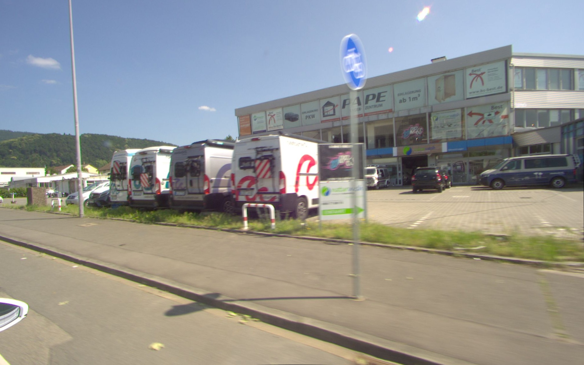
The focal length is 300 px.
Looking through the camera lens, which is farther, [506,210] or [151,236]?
[506,210]

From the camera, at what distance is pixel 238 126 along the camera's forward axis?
4089cm

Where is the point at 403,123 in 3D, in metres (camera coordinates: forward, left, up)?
(29.19, -10.85, 6.08)

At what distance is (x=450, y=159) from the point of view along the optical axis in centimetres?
2881

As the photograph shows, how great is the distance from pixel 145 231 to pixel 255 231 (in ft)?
11.2

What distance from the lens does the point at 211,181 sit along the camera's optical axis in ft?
31.8

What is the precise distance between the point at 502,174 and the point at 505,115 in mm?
8596

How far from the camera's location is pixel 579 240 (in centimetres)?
496

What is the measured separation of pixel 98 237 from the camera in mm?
8121

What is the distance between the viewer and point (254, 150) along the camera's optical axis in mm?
8793

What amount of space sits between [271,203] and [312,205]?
5.76ft

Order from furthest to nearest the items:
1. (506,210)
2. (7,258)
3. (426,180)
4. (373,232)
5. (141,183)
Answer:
(426,180) > (141,183) > (506,210) > (7,258) > (373,232)

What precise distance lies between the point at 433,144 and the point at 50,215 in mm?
28352

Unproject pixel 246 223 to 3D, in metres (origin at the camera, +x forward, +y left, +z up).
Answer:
(7.99, 1.22, -0.91)

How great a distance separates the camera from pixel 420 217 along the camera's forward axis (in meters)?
9.11

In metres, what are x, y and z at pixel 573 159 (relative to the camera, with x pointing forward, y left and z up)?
(17.50, -16.47, 1.59)

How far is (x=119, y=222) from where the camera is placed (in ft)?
33.6

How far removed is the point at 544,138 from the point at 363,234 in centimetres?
2504

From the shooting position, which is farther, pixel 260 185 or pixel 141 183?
pixel 141 183

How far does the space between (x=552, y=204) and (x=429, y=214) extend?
5115 mm

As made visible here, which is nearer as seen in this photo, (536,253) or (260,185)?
(536,253)

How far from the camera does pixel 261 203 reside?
24.9 ft

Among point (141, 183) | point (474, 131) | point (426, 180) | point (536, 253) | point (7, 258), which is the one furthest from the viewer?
point (474, 131)
